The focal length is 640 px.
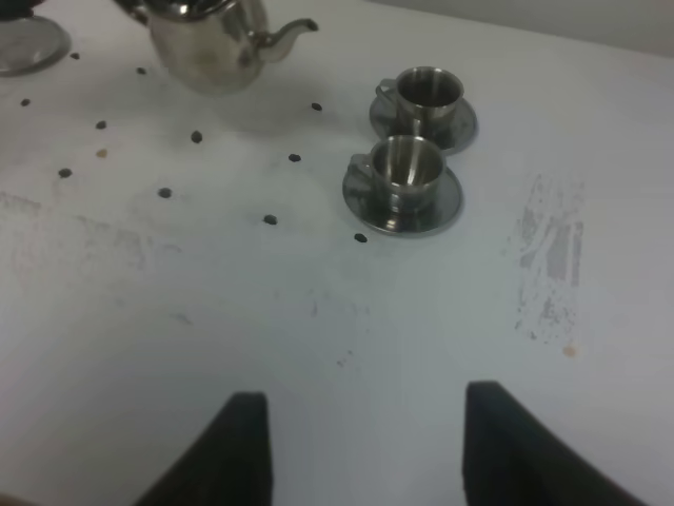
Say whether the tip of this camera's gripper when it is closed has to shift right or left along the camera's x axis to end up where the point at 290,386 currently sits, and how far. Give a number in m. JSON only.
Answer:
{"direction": "left", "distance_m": 0.034}

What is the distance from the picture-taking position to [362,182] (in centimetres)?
50.9

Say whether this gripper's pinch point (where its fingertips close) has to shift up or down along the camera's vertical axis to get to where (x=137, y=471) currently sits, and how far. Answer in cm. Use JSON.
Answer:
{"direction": "down", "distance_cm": 9.4}

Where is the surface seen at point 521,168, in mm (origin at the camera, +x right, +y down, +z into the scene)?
(156, -74, 553)

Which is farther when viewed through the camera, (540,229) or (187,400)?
(540,229)

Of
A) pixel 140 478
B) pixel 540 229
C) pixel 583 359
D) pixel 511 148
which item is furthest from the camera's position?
pixel 511 148

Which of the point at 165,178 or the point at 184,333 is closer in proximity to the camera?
the point at 184,333

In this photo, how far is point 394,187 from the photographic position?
18.68 inches

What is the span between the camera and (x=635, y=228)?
20.13 inches

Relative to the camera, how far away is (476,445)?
108 millimetres

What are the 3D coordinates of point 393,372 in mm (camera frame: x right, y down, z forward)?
(35, 77, 417)

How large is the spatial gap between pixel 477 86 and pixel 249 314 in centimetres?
34.0

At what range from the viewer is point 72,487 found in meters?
0.36

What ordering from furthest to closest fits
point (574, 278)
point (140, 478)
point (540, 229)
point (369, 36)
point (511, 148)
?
1. point (369, 36)
2. point (511, 148)
3. point (540, 229)
4. point (574, 278)
5. point (140, 478)

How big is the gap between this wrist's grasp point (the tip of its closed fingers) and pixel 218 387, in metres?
0.30

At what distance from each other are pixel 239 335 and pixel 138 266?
9.7 centimetres

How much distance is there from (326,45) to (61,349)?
1.329ft

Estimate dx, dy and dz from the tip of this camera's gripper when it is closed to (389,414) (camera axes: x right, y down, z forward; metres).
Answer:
(0.028, 0.069, 0.277)

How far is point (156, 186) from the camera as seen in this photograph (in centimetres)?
51.9

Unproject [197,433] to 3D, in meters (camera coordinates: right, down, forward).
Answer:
(-0.085, 0.107, 0.385)

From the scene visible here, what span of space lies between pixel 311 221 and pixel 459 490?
0.23 m

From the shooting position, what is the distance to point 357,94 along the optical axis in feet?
2.01

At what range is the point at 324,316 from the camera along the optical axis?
1.452ft

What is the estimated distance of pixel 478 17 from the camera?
722 millimetres

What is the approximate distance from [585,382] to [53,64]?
0.55 m

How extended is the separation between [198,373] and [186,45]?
0.21m

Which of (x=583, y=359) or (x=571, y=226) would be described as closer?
(x=583, y=359)
